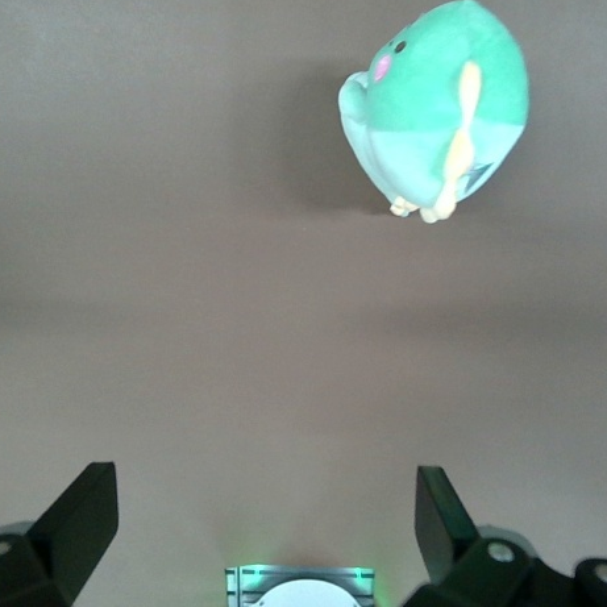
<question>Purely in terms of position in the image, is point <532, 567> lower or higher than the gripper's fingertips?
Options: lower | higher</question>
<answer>lower</answer>
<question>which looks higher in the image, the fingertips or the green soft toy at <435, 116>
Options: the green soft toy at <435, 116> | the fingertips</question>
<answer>the green soft toy at <435, 116></answer>
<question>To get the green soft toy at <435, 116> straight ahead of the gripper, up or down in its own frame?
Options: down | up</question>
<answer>up</answer>
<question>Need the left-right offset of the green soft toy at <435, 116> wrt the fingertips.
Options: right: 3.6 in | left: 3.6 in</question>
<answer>right: 3.6 in</answer>
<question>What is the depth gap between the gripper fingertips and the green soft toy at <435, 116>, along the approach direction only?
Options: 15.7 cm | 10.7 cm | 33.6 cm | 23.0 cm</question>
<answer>15.7 cm</answer>
